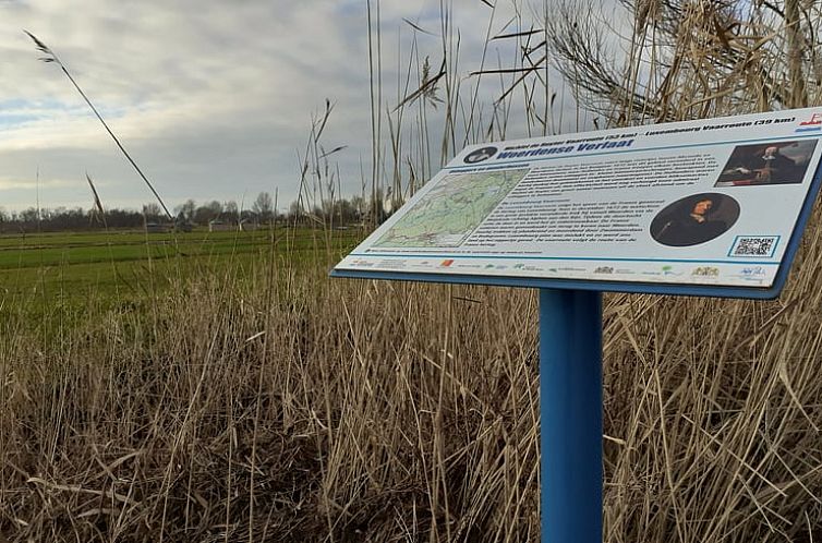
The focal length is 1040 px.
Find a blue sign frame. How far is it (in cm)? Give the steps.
Position in the image: (623, 285)
Opposite edges: (335, 276), (793, 258)
Size in the image = sqrt((793 - 335)^2 + (276 - 258)^2) = 458 px
Physical size: about 73.0 cm
Distance from the camera = focal length * physical size / size in the image = 1040 * 73.0 / 458 = 165.8 cm
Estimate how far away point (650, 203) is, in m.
1.833
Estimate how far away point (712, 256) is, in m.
1.674
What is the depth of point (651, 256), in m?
1.728
